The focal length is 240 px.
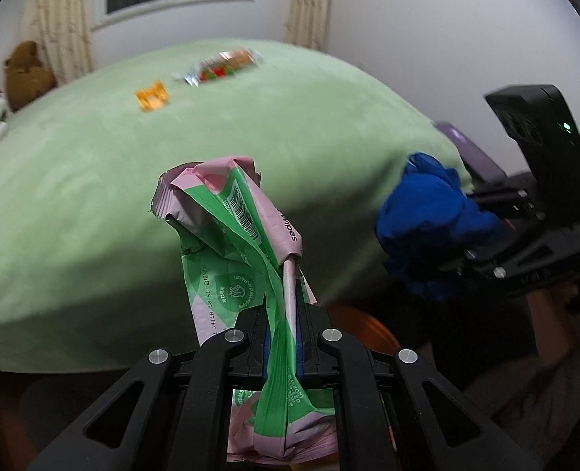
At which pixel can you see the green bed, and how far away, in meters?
(85,195), 0.158 meters

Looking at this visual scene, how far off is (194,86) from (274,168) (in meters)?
0.308

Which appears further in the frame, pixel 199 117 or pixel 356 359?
pixel 199 117

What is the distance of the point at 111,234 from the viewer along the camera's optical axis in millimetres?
149

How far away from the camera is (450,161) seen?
0.255 metres

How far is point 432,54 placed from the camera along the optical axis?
1.055 m

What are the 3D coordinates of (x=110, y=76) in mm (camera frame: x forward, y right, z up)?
(620, -716, 640)

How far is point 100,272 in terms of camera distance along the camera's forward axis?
0.147m

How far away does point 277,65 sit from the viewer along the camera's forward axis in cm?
46.3

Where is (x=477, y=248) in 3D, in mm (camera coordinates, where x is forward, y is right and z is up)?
(129, 125, -9)

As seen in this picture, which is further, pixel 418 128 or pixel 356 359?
pixel 418 128

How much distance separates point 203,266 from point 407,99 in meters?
1.862

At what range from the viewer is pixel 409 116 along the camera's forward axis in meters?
0.290

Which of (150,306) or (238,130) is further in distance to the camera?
(238,130)

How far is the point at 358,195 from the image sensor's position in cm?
21.6

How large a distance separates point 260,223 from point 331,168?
0.112 m

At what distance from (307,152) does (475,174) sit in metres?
0.269

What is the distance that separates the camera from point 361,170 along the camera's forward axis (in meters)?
0.209
